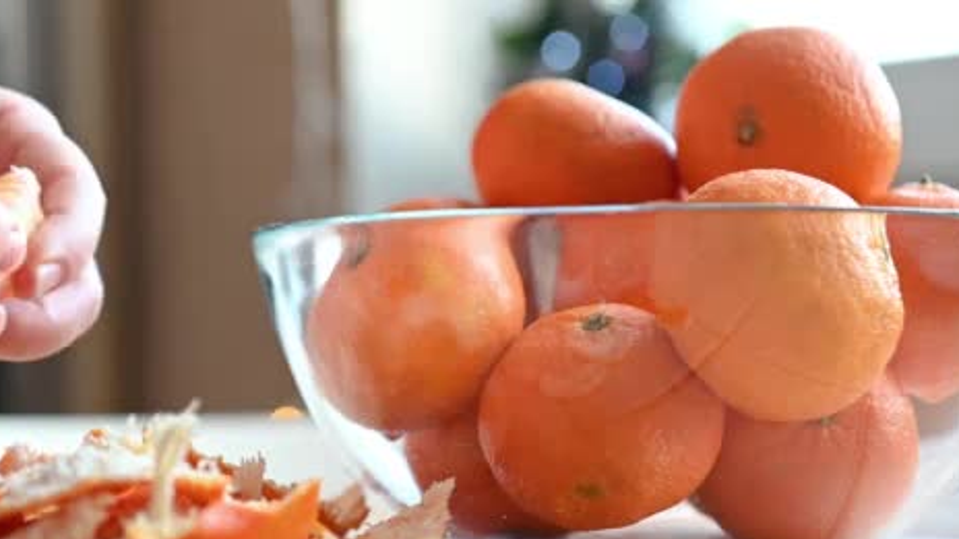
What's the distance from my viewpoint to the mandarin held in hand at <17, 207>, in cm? roughly 68.6 centimetres
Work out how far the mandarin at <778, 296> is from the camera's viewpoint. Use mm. roughly 621 millimetres
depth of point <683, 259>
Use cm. roughly 62.7 centimetres
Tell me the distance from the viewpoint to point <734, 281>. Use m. roughly 0.624 metres
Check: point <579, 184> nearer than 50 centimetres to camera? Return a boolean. false
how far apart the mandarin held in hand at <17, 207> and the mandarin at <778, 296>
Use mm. roughly 221 millimetres
